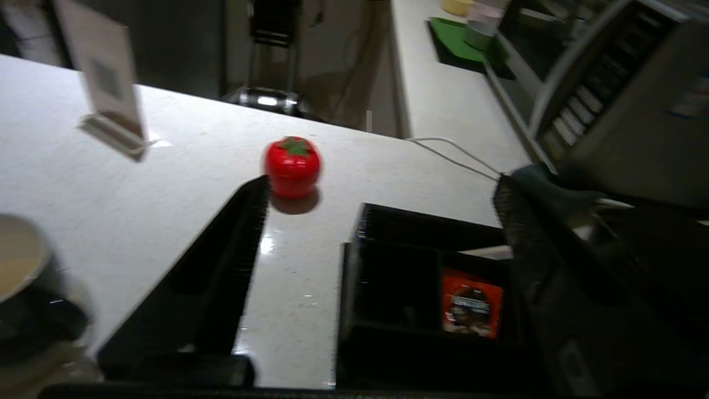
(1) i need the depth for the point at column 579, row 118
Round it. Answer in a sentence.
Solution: The estimated depth of the point at column 579, row 118 from the camera is 53 cm.
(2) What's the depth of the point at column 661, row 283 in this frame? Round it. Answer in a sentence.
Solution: Along the camera's viewing axis, the point at column 661, row 283 is 23 cm out.
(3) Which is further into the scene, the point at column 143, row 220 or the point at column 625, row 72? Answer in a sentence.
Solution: Of the point at column 143, row 220 and the point at column 625, row 72, the camera is farther from the point at column 625, row 72.
